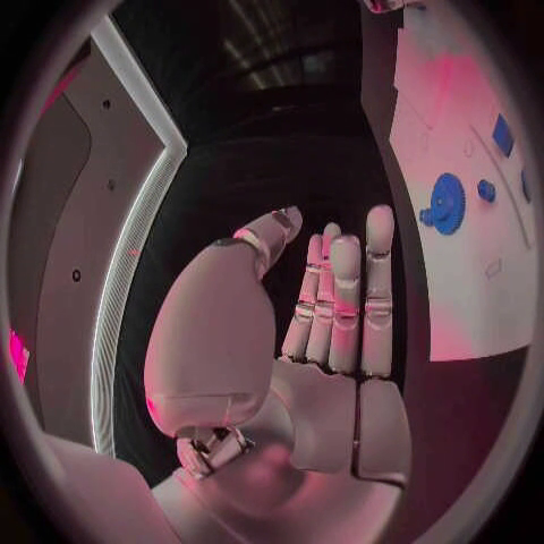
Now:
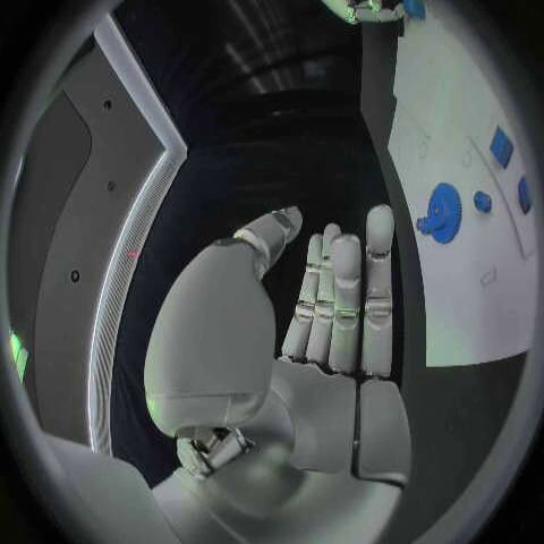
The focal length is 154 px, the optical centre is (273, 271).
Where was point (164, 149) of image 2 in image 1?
[164, 146]
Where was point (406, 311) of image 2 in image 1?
[409, 305]
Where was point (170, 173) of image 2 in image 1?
[170, 172]
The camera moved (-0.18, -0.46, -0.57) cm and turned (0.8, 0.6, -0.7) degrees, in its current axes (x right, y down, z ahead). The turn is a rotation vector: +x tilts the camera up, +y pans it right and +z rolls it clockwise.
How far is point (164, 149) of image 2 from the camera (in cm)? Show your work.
In image 1: (164, 146)
Lens distortion: too large to triangulate
Depth by eye ~ 111.3 cm
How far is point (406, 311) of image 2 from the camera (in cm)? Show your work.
In image 1: (409, 305)
Lens distortion: too large to triangulate
Depth by eye ~ 22.7 cm
